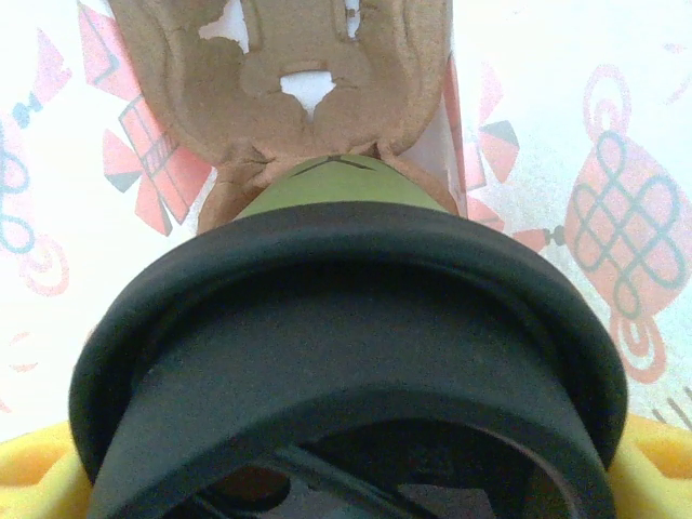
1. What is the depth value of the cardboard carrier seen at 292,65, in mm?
Somewhere near 183 mm.
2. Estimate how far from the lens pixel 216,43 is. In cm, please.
About 17.5 cm.
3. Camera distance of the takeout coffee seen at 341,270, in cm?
Its depth is about 6.4 cm.
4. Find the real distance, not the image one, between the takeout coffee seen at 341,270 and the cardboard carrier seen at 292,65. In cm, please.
Looks like 14.9 cm.
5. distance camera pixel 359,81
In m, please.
Approximately 0.183 m.
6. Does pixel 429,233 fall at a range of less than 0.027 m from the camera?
No
